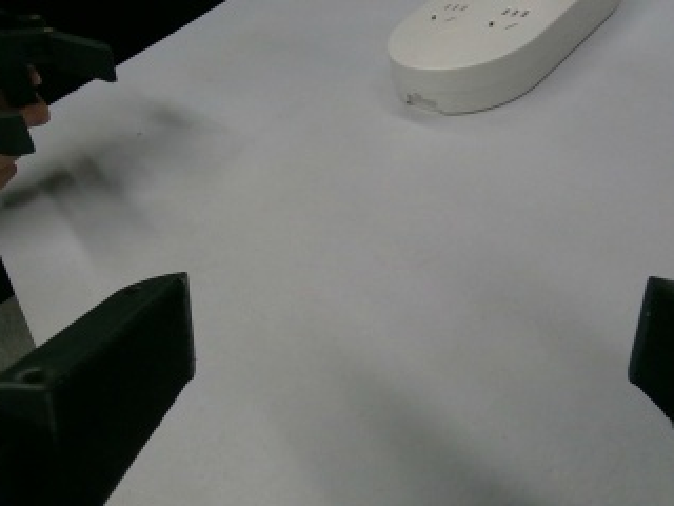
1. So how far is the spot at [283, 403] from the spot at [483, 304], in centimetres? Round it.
9 cm
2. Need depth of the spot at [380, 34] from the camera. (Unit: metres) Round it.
0.37 m
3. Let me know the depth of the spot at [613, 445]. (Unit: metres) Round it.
0.14 m
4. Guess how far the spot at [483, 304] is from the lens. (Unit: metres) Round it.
0.18 m
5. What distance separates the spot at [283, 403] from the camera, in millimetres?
185 mm
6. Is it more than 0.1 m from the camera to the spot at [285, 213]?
yes
